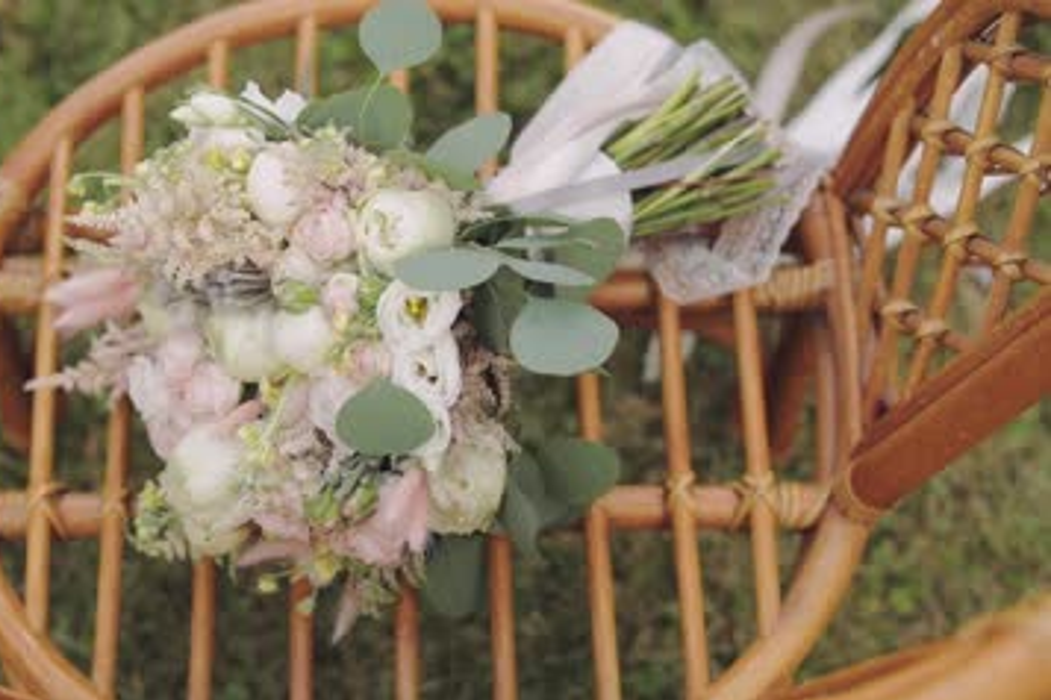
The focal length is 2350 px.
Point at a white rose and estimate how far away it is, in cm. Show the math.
Location: (207, 489)
Opposite edges: (201, 427), (213, 554)
Span in pixels = √((213 - 201)² + (554 - 427)²) = 128 px
Real span ≈ 5.6 cm
Depth = focal length × real span / span in pixels = 2350 × 5.6 / 128 = 102.8 cm
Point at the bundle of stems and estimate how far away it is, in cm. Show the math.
Location: (708, 139)
Opposite edges: (637, 204), (752, 116)
Span in pixels = √((752 - 637)² + (204 - 116)²) = 145 px
Real span ≈ 7.3 cm
Depth = focal length × real span / span in pixels = 2350 × 7.3 / 145 = 118.3 cm
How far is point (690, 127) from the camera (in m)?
1.19
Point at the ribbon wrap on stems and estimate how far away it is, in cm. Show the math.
Location: (610, 189)
Opposite edges: (551, 95), (778, 257)
Span in pixels = √((778 - 551)² + (257 - 95)²) = 279 px
Real span ≈ 14.3 cm
Depth = focal length × real span / span in pixels = 2350 × 14.3 / 279 = 120.4 cm
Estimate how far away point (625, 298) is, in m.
1.23
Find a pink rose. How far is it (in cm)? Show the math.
Location: (181, 389)
Opposite edges: (128, 392), (257, 404)
Span in pixels = √((257 - 128)² + (404 - 392)²) = 130 px
Real span ≈ 5.9 cm
Depth = focal length × real span / span in pixels = 2350 × 5.9 / 130 = 106.7 cm
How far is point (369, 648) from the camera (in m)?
1.52
